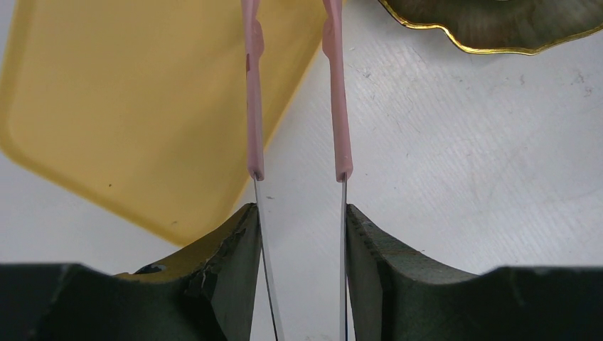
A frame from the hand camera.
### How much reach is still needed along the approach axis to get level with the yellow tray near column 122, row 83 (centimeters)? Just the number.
15.0

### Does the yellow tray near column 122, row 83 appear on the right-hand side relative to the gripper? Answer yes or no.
no

